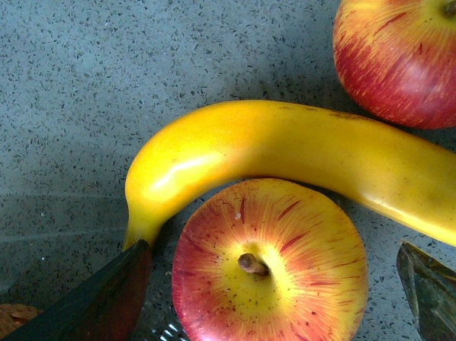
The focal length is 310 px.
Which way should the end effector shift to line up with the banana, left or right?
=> right
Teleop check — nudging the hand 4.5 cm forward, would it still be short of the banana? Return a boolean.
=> False
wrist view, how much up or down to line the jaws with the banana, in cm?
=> 1.6 up
